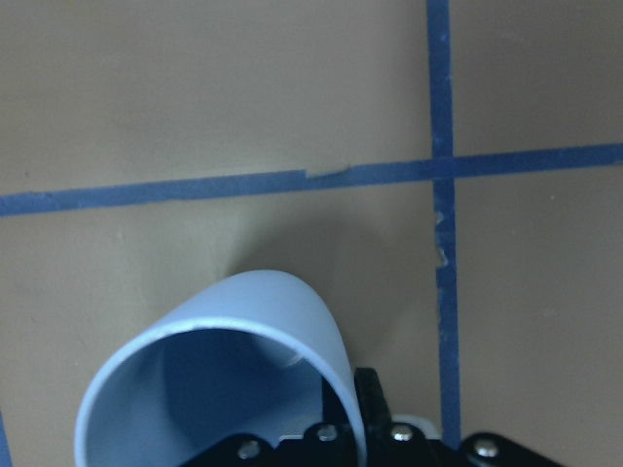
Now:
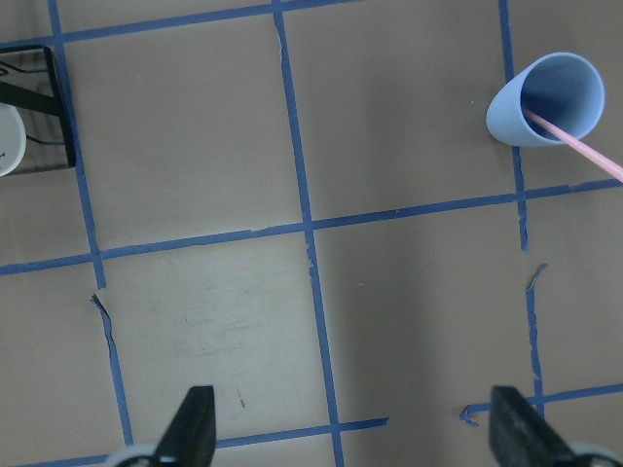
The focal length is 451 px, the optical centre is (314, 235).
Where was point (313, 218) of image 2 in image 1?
[460, 150]
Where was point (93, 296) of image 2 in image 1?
out of view
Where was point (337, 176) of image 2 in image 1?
[530, 47]
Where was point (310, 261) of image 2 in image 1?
[440, 252]
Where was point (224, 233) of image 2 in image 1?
[243, 176]
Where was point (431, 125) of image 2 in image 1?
out of view
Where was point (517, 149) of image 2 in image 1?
out of view
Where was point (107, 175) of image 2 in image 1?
out of view
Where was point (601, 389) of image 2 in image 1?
out of view
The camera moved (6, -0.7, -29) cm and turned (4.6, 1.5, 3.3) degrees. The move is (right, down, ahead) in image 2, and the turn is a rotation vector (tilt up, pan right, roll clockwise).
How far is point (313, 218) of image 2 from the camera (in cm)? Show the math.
Same point in image 1: (460, 150)
Lens distortion: small
With the camera's turn undone = (460, 150) rotated by (-4.6, -1.5, -3.3) degrees = (441, 180)
Disparity in x = 441 − 313 = 128 px
Pixels from centre = 441 − 314 = 127 px
Depth = (focal length × move right − pixels from centre × move ahead) / disparity = (451 × 6 − 127 × (-29)) / 128 = (2706 − (-3683)) / 128 = 6389 / 128 = 49.9 cm
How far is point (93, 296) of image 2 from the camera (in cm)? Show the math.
Same point in image 1: out of view, so can't triangulate
Depth ≈ 50.7 cm
